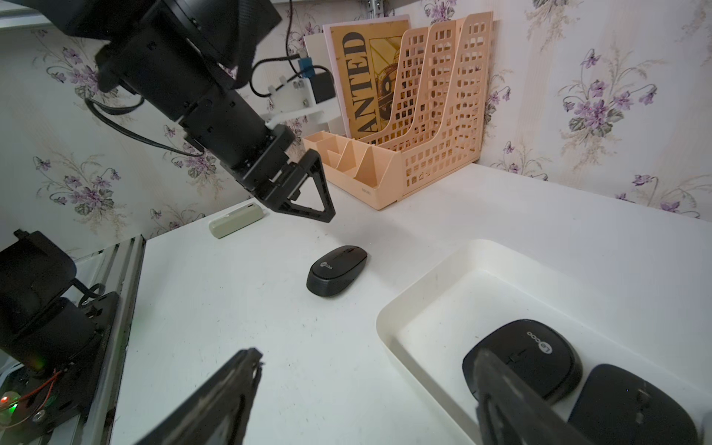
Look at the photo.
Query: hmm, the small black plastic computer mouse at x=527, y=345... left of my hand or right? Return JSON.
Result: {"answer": "right"}
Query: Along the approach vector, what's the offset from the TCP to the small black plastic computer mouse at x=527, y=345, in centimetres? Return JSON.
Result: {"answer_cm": 8.9}
